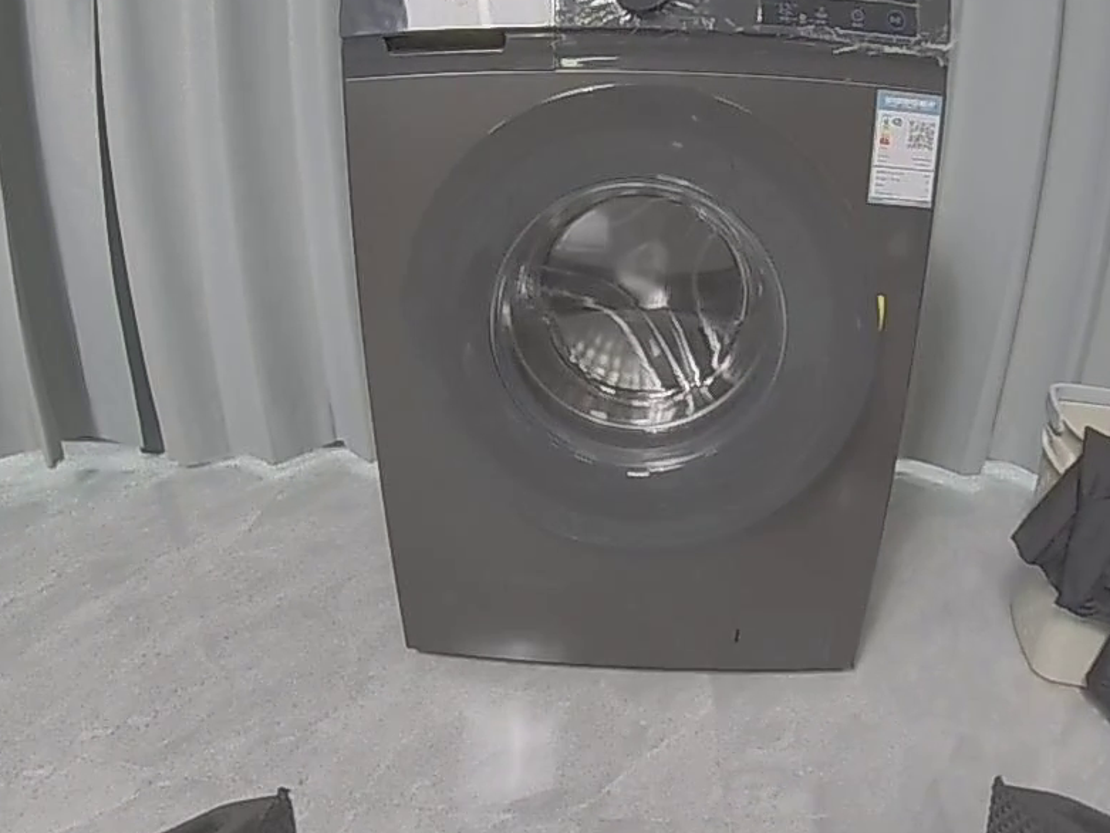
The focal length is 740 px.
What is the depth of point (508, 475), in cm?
79.5
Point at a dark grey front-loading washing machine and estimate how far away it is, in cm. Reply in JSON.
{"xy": [641, 172], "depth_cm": 67.2}
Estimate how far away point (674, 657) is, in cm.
91.8
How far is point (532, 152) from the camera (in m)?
0.664
